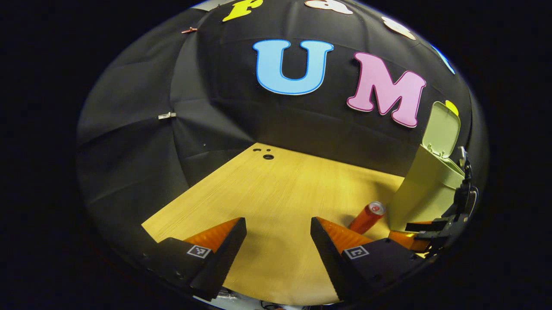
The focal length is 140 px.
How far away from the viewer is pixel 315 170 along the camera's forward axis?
610mm

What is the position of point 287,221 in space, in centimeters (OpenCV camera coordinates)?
(3.1, 19.3, 34.5)

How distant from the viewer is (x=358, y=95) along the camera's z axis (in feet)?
1.43

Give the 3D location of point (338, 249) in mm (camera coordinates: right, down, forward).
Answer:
(48, 78, 77)

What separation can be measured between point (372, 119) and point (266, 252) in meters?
0.66

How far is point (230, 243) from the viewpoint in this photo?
0.308 ft

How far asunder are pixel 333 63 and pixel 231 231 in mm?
650

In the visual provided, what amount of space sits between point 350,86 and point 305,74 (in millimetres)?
197

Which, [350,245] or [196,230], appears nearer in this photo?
[350,245]

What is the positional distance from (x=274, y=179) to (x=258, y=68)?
1.849 ft

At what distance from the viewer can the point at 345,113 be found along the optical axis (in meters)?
0.51

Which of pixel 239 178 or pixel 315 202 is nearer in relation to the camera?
pixel 315 202

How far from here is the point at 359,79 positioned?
38.7cm

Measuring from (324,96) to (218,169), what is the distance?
22.18 inches

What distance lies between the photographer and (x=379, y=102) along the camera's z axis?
40.8cm

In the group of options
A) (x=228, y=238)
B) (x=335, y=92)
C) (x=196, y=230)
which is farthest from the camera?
(x=335, y=92)

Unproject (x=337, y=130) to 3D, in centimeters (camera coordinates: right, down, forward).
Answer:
(27.9, -15.1, 57.3)

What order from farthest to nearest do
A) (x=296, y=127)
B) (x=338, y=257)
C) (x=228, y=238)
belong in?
1. (x=296, y=127)
2. (x=228, y=238)
3. (x=338, y=257)

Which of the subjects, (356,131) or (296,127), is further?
(296,127)

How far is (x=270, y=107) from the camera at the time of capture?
2.011 ft

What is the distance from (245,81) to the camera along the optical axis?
0.56m

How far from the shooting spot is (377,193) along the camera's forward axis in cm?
46.1

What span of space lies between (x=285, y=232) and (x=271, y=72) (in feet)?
2.21
